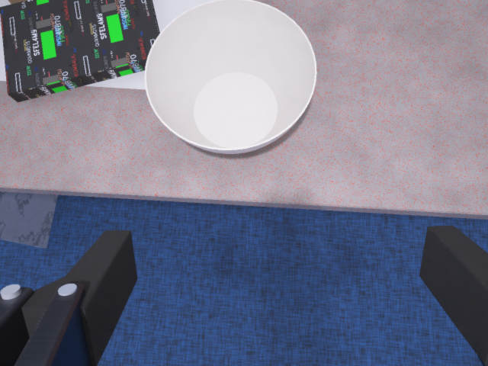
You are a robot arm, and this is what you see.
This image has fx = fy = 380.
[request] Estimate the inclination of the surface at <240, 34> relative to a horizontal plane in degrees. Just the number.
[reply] 67
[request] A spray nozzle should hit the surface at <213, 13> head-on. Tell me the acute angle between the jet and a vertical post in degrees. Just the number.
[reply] 76
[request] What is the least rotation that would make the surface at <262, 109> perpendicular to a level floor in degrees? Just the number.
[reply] 90
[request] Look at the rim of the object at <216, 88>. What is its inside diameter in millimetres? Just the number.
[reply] 203
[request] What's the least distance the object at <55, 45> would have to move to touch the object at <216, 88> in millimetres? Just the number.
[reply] 52
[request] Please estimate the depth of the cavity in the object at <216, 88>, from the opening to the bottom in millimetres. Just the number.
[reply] 102
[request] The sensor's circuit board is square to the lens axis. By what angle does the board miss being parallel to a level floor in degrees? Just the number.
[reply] 16
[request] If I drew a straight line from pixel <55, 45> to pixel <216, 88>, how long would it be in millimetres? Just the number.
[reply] 253
